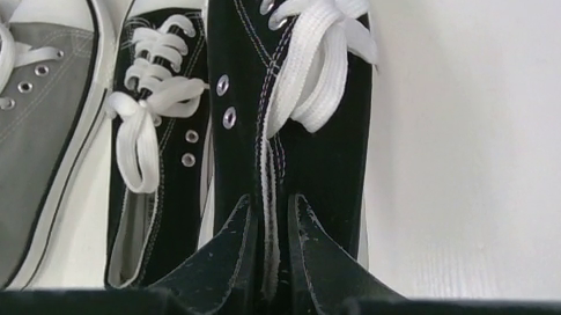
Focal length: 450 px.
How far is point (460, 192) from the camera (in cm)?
30.2
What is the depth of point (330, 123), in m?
0.161
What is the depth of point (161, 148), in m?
0.261
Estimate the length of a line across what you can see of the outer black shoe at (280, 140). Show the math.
Physical span ~ 5.6 cm
Endpoints: (214, 143), (367, 137)
Span in the image = sqrt((367 - 214)**2 + (143 - 137)**2) = 153 px
